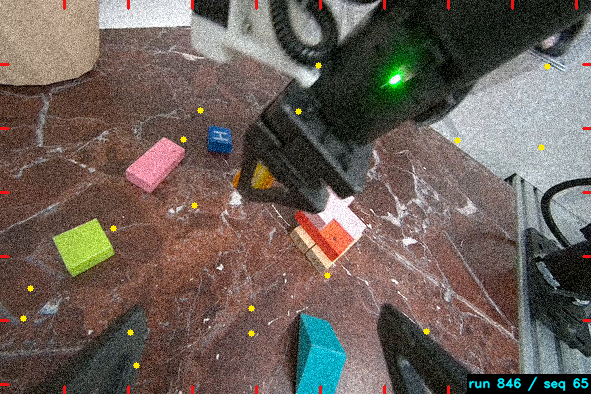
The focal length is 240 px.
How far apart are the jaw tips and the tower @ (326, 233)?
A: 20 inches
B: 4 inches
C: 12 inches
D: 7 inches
D: 7 inches
